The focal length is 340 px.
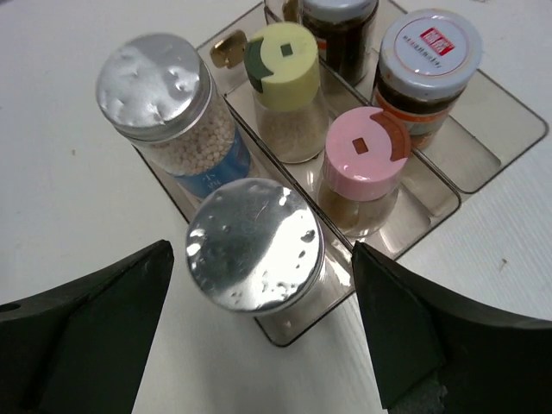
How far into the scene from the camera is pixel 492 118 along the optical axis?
29.4cm

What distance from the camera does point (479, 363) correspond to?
0.192ft

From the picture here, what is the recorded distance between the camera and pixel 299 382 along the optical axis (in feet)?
0.85

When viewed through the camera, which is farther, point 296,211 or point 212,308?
point 212,308

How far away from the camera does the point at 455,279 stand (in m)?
0.26

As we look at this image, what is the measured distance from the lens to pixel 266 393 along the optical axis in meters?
0.26

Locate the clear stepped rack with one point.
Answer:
(483, 129)

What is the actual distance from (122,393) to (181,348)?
7.42 inches

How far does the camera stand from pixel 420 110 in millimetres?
226

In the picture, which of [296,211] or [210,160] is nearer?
[296,211]

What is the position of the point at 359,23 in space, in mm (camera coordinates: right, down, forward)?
(61, -138, 246)

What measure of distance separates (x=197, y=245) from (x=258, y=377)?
0.561 ft

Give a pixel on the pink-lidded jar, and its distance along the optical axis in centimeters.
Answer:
[362,155], 18.6 centimeters

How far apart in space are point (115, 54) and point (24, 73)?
1.003ft

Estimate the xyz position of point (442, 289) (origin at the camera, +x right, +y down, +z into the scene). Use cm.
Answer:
(4.7, 2.2, 9.5)

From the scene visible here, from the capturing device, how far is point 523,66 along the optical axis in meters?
0.30

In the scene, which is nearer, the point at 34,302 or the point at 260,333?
the point at 34,302

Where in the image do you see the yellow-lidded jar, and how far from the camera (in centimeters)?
(289, 56), 21.0 centimeters

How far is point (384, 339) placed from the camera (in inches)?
4.29

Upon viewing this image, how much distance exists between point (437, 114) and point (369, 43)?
0.09 meters
